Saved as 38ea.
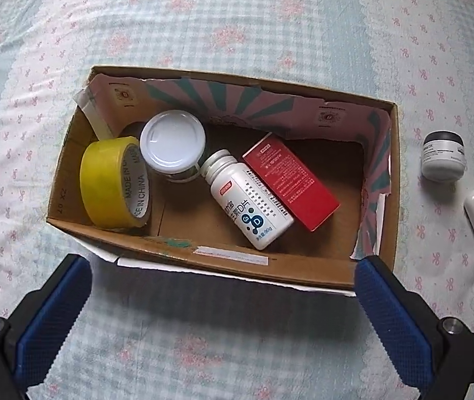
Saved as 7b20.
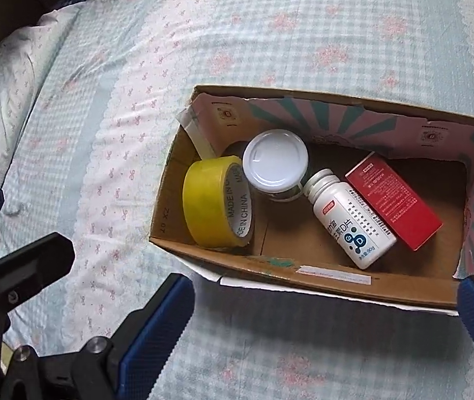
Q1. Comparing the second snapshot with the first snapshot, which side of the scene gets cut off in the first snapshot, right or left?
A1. left

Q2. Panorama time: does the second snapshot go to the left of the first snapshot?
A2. yes

